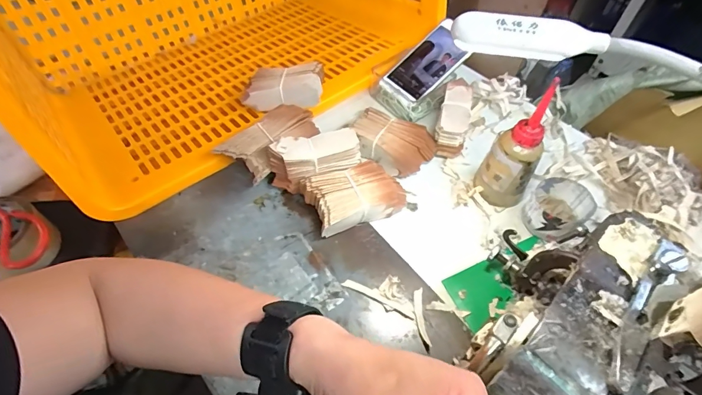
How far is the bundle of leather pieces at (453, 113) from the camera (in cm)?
57.9
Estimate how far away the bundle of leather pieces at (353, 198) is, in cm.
51.4
